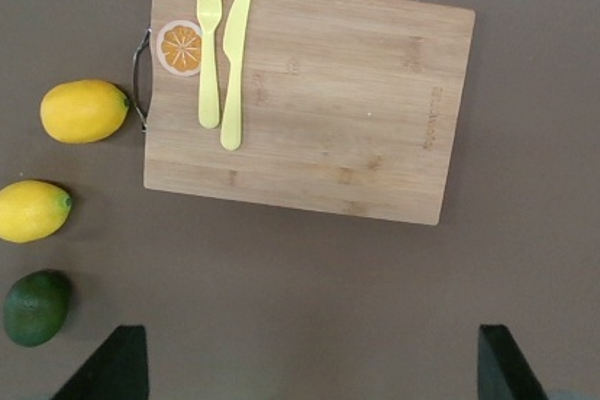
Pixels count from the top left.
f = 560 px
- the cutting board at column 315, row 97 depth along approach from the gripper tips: 43.8 centimetres
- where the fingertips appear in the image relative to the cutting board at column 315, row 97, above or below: Below
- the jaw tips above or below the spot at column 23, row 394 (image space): Above
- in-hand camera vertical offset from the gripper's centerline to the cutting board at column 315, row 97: Up 5.3 centimetres
